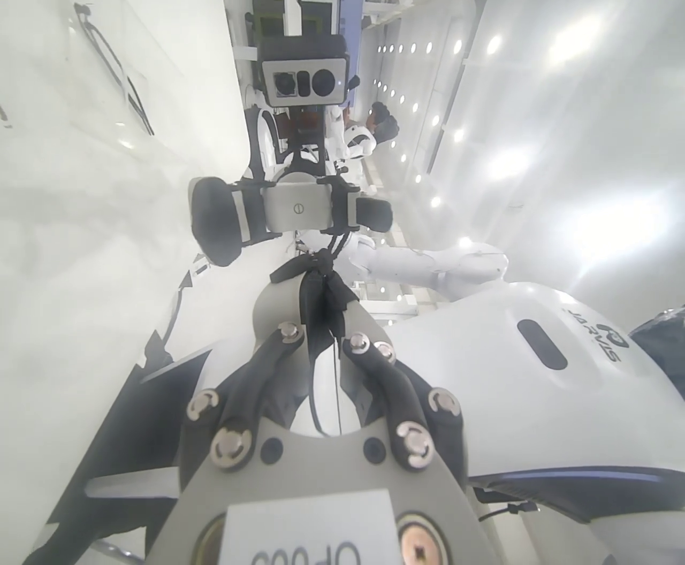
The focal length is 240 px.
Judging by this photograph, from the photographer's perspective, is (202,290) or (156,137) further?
(202,290)

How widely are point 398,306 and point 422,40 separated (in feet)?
18.62

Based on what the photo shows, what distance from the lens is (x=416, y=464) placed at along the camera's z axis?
0.05 m

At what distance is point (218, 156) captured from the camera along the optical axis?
0.45 metres

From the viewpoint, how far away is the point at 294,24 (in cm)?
162.5

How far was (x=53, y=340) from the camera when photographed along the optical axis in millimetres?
179

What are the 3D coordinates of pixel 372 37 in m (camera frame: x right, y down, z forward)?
(0.936, -5.326, 5.227)

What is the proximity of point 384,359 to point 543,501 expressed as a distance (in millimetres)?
390

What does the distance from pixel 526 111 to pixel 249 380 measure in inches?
213.00

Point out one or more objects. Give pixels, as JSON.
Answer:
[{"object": "thin black zip tie", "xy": [337, 384]}]

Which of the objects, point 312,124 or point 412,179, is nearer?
point 312,124

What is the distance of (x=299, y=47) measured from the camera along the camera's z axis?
0.564ft

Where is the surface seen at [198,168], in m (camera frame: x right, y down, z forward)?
(-0.208, -0.178, 0.379)

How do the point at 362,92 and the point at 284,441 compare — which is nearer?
the point at 284,441

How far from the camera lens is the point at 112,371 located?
0.754ft

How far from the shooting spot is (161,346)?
764 mm

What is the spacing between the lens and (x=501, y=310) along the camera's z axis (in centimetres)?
35.1

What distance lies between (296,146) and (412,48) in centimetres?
739.9
